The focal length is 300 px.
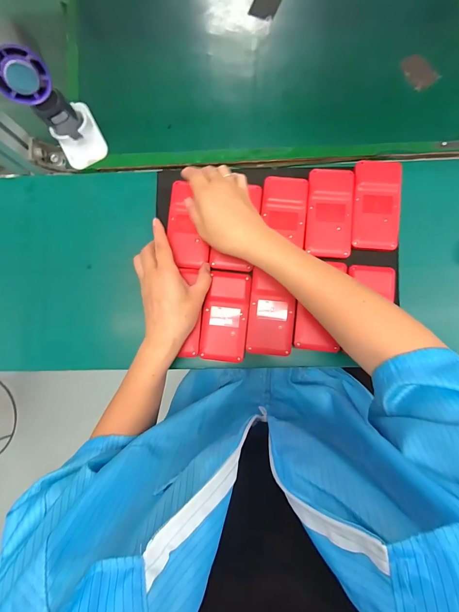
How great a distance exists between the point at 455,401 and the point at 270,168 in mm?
355

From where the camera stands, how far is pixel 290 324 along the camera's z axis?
40.2cm

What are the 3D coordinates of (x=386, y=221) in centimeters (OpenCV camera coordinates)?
(21.4, -11.5, 40.3)

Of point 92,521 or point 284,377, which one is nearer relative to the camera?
point 92,521

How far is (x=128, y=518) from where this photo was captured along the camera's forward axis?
25.9 cm

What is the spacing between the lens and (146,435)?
0.320m

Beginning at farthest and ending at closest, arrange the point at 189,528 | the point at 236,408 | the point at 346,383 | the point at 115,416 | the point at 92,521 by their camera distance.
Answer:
the point at 346,383, the point at 236,408, the point at 115,416, the point at 92,521, the point at 189,528

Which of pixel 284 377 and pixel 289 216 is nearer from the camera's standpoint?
pixel 289 216

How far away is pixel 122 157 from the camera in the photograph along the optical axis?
45.1 centimetres

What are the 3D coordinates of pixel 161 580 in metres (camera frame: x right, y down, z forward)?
(-0.043, 0.172, 0.186)

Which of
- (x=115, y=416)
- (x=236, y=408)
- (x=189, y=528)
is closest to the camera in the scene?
(x=189, y=528)

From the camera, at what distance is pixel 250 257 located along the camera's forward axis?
0.333 metres

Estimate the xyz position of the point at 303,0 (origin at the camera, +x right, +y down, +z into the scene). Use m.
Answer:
(0.116, -0.481, 0.467)

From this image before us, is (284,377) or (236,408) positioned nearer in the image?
(236,408)

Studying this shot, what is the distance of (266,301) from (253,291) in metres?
0.023

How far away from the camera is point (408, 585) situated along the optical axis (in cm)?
16.7

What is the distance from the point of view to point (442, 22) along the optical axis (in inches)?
16.71

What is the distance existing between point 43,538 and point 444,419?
0.328 metres

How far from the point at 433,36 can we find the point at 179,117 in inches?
15.31

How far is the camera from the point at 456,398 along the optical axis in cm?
25.3

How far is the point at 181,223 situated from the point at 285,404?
0.291 metres

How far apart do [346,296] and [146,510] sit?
27.9cm

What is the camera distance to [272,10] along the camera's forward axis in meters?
0.446
